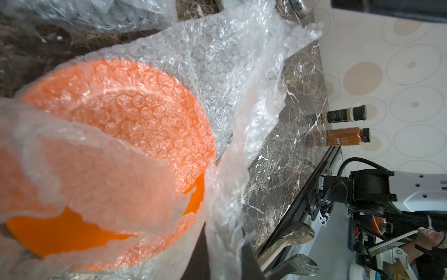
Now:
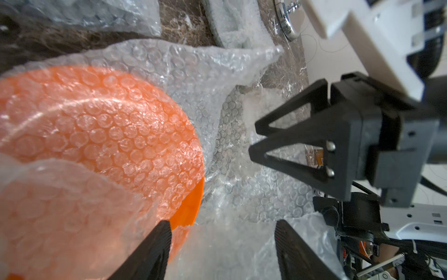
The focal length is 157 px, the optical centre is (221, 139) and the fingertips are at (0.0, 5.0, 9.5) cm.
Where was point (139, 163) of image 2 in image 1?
[163, 141]
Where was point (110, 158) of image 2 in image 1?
[141, 134]
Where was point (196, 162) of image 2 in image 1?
[211, 146]
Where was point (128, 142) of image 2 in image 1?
[156, 122]
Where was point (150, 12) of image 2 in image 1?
[168, 9]
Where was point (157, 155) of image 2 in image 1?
[178, 136]
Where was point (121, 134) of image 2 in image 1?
[151, 114]
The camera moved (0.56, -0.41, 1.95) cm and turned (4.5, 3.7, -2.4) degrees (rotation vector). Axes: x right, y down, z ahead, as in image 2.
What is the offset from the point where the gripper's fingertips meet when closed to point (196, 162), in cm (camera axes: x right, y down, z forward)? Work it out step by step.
Match in image 1: (211, 146)
Lens distortion: small
With the camera's turn undone = (211, 146) rotated by (-4.5, -3.7, 2.4) degrees = (200, 158)
Parallax in x = 200 - 196 = 4 px, too small to triangulate
Depth by eye ≈ 16.1 cm
Right of the camera ≈ -2.5 cm
Down from the camera ≈ 2.1 cm
Offset = (right, down, depth) - fingertips = (-2.5, 2.1, 16.1) - (0.0, 5.0, 9.5) = (-2.5, -2.9, 6.6) cm
Would closing now pinch that exact spot? no
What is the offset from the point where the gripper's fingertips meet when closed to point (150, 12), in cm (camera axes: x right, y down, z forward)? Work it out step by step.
Match in image 1: (168, 9)
Lens distortion: small
With the camera's turn undone = (168, 9) rotated by (-4.5, -3.7, 2.4) degrees = (165, 24)
Parallax in x = 165 - 150 = 15 px
Pixels from centre = 165 - 221 = -56 px
Depth = (focal length · move right - pixels from centre · move ahead) / parallax = (157 · 0.56 - (-56) · 1.95) / 15 = (87.92 - (-109.2)) / 15 = 197.12 / 15 = 13.1 cm
Right of the camera ≈ -6.0 cm
Down from the camera ≈ -10.0 cm
Offset = (right, down, depth) - fingertips = (-6.0, -10.0, 13.1) - (0.0, 5.0, 9.5) = (-6.0, -15.0, 3.6) cm
Would closing now pinch that exact spot? no
